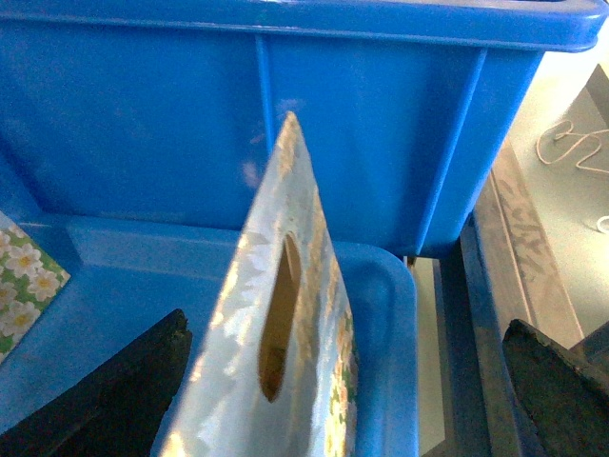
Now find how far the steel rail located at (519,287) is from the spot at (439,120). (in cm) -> 11.4
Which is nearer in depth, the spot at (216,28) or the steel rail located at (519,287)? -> spot at (216,28)
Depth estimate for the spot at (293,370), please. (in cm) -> 10.5
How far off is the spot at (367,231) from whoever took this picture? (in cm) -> 25.4
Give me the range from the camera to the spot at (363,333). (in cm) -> 22.7
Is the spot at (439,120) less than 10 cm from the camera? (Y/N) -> N
